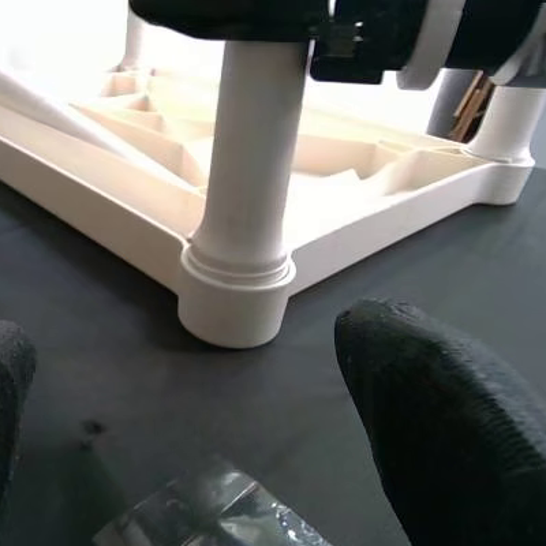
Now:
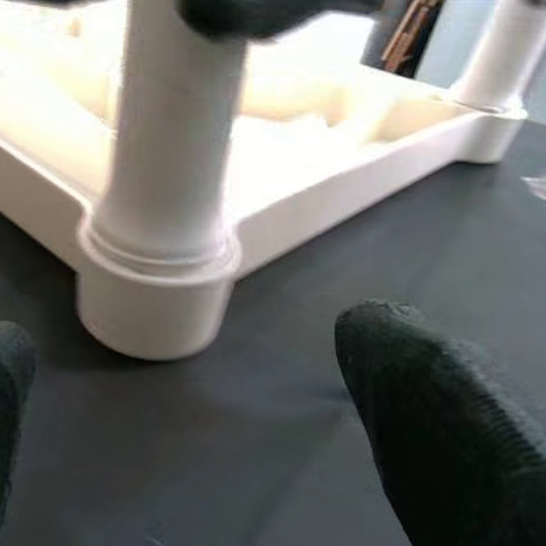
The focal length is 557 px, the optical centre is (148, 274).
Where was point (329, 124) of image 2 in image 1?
[363, 177]
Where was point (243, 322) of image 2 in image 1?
[299, 325]
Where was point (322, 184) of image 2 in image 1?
[357, 221]
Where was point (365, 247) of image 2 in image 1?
[395, 273]
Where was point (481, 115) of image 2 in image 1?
[493, 165]
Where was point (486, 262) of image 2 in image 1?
[500, 284]
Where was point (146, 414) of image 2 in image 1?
[232, 382]
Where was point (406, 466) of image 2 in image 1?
on the gripper
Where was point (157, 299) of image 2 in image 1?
[237, 300]
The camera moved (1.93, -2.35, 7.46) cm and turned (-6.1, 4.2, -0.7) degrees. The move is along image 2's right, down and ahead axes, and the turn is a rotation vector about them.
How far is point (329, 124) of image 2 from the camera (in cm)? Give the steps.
Match in image 1: (363, 177)
Lens distortion: small
With the camera's turn undone = (363, 177) rotated by (6.1, -4.2, 0.7) degrees = (323, 120)
Disparity in x = 323 − 329 = -6 px, too small to triangulate
Estimated depth ≈ 44.0 cm
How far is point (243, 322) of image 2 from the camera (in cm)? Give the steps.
Match in image 1: (299, 325)
Lens distortion: small
With the camera's turn undone = (299, 325) rotated by (6.1, -4.2, 0.7) degrees = (255, 267)
Disparity in y = 267 − 322 = -55 px
Pixels from centre = 267 − 274 = -7 px
Depth = (focal length × move down − pixels from centre × move ahead) / disparity = (557 × (-2.35) − (-7) × 7.46) / (-55) = (-1308.95 − (-52.22)) / (-55) = -1256.73 / (-55) = 22.8 cm
